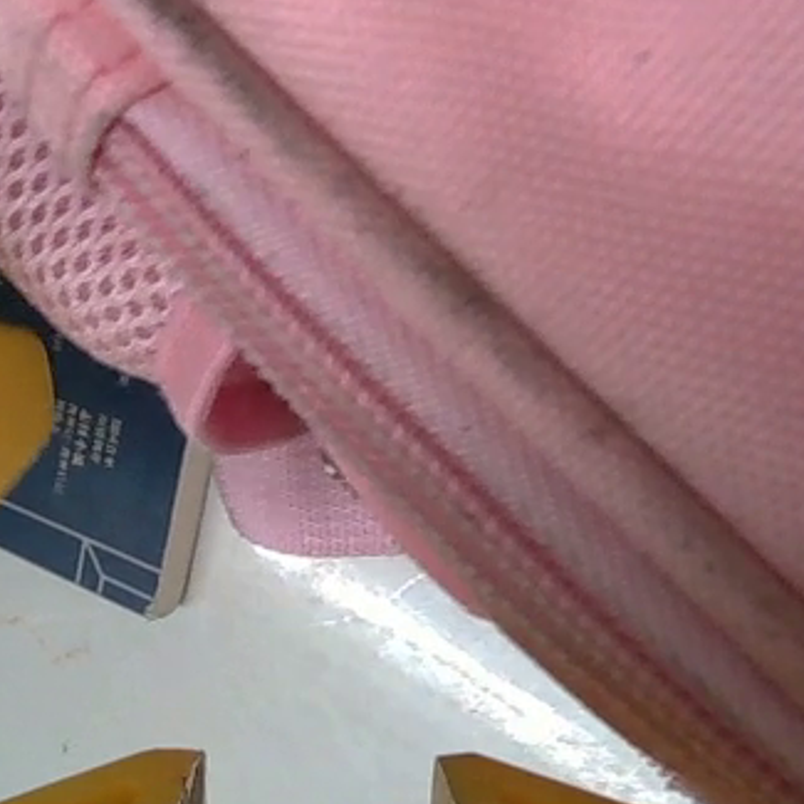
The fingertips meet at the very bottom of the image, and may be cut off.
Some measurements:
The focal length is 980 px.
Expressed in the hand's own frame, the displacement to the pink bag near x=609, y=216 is 1.9 cm to the right, 5.7 cm up and 0.4 cm back.
